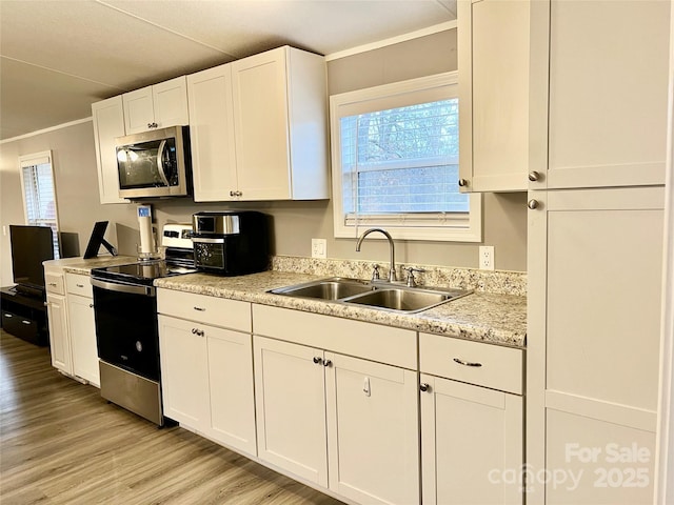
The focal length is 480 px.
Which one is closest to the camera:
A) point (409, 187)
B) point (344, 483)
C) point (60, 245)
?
point (344, 483)

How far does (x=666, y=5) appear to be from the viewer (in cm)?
119

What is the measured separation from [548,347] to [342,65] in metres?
1.91

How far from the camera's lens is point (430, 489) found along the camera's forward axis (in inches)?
70.5

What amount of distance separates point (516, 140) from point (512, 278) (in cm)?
66

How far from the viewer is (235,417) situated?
251 cm

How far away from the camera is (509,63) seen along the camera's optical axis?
1741 millimetres

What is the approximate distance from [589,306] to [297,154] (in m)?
1.70

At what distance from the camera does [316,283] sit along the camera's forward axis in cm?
260

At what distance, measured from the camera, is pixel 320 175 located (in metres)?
2.75

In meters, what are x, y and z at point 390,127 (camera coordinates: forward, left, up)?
(2.58, -0.28, 0.67)

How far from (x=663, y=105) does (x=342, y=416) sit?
61.3 inches

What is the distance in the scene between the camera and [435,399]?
68.1 inches

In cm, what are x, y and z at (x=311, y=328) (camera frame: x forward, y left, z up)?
(209, 11, -33)

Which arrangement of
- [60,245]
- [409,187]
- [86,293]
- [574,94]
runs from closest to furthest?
[574,94] < [409,187] < [86,293] < [60,245]

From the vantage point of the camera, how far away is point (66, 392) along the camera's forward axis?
11.9 feet

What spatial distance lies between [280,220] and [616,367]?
7.03ft

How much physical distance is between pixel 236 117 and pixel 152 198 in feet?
4.09

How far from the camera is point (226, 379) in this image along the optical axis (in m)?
2.51

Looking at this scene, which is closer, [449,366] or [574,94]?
[574,94]

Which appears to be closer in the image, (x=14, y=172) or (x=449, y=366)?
(x=449, y=366)

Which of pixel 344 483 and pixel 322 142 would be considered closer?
pixel 344 483

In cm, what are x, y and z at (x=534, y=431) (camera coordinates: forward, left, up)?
(150, -61, -56)
